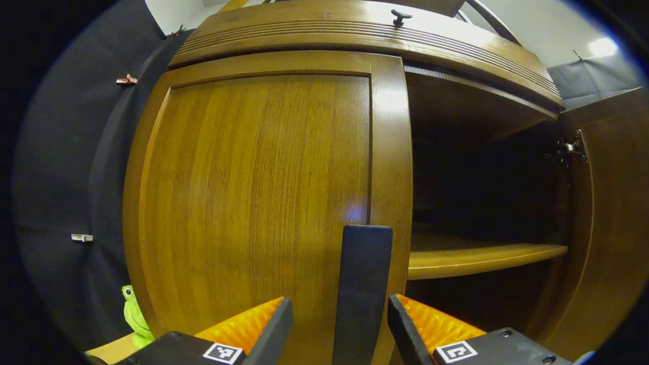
Pixel 189,165 sits one hundred seventy-one millimetres from the camera.
The camera sees pixel 481,216 at a depth of three hundred eighty-nine millimetres.
As far as I can tell, pixel 336,243 is one hundred fifty-nine millimetres from the camera.
Pixel 296,171 is at a depth of one hundred sixty-nine millimetres.
